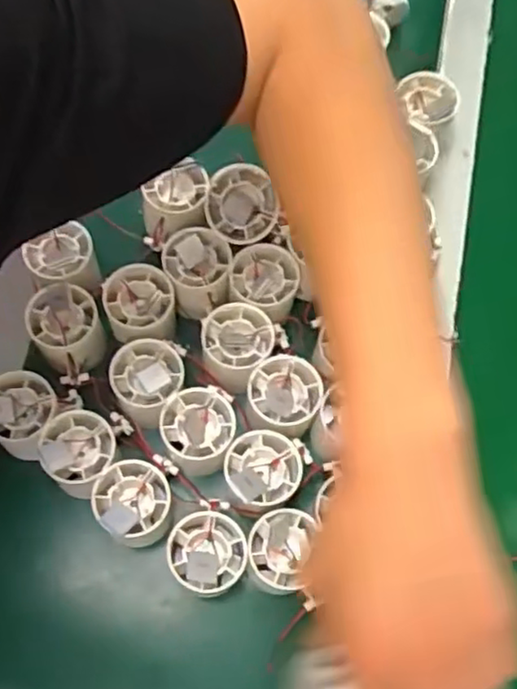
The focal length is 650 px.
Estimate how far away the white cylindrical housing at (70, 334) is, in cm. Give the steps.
Endpoints: (65, 282), (65, 375)
Actual size: about 7.2 cm
Size in the image = 375 - 282 = 93 px
Distance from the camera = focal length * actual size / size in the image = 650 * 7.2 / 93 = 50.3 cm
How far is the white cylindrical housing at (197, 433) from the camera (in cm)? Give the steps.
Endpoints: (194, 387), (194, 480)
Actual size: about 7.0 cm
Size in the image = 480 - 387 = 93 px
Distance from the camera = focal length * actual size / size in the image = 650 * 7.0 / 93 = 48.9 cm
